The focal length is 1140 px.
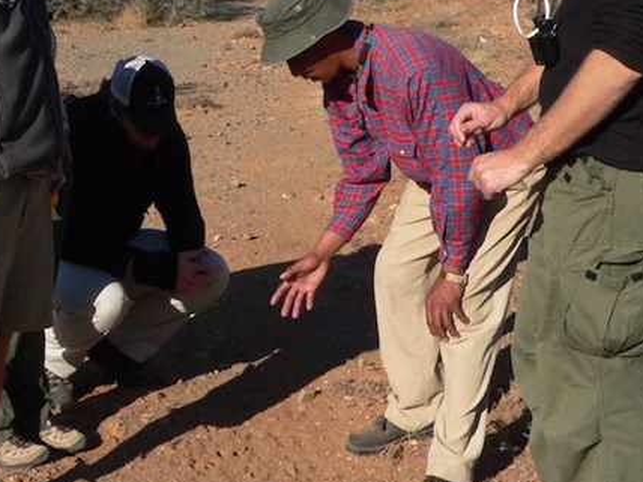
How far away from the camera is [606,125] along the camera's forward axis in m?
2.47

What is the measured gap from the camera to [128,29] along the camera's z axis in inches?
702

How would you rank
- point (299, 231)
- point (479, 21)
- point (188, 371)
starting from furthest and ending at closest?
point (479, 21) → point (299, 231) → point (188, 371)

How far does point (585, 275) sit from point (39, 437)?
194cm

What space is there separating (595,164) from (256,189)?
4.34 metres

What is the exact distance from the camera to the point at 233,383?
14.0 feet

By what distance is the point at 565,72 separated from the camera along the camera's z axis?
2.50 metres

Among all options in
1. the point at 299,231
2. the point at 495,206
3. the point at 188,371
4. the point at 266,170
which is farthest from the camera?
the point at 266,170

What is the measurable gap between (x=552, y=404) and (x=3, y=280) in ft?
4.52

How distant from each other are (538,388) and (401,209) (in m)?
0.83

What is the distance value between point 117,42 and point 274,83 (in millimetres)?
5376

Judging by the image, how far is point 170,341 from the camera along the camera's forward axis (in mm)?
4592

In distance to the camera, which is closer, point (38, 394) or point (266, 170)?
point (38, 394)

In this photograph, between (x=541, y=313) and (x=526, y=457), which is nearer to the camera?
(x=541, y=313)

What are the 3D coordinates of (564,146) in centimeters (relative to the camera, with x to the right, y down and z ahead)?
(50, -20, 238)

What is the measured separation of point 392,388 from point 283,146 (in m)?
4.45

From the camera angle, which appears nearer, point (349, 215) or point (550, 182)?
point (550, 182)

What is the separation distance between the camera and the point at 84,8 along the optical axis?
1862cm

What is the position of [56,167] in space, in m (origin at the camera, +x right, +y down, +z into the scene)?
(-0.69, -0.19, 2.94)

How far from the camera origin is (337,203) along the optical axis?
11.5 ft

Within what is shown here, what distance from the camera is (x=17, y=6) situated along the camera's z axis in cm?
269

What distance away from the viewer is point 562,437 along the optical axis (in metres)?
2.66

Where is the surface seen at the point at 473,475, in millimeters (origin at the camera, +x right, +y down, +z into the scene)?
(446, 686, 3420)
